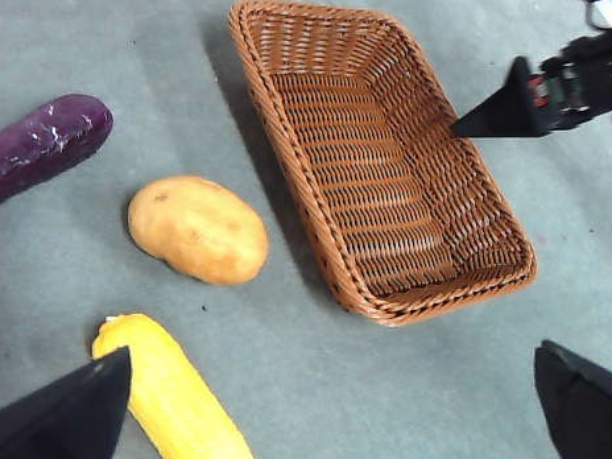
what depth is pixel (133,298) at
Roughly is fine. Spell it out.
=> Fifteen inches
Give me the range from the camera to pixel (21,273). Roughly is fine. Spell it out.
=> Fifteen inches
Report the point-to-point distance between pixel (492,244) and pixel (133,298). Roughly is fine. Spell it out.
=> Twelve inches
How far away from the viewer does pixel (27,85) sit? Roughly is fine. Spell it out.
=> Seventeen inches
i need the depth for pixel (242,77)
Roughly is fine. Spell it out.
=> Twenty-one inches
Under 9 inches from the camera, pixel (57,454)? True or false?
=> True
